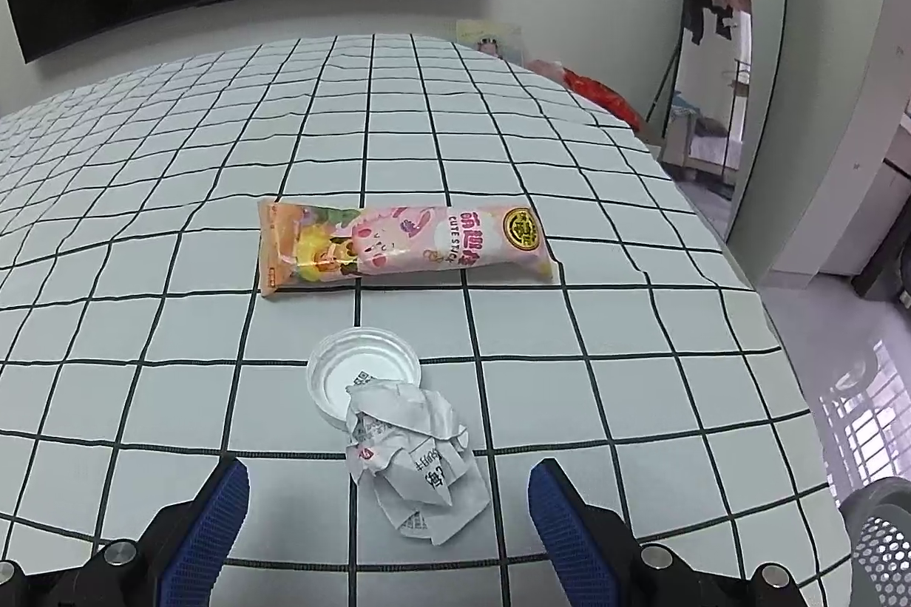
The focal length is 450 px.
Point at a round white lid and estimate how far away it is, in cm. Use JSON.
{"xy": [349, 368], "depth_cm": 16.8}
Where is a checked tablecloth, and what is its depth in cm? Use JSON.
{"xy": [20, 309], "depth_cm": 19.3}
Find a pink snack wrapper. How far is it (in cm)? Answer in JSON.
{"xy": [404, 246], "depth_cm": 17.8}
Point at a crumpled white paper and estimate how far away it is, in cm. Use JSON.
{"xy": [415, 468], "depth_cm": 12.0}
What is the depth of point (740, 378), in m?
0.164
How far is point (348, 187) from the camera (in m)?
0.244
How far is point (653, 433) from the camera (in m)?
0.151
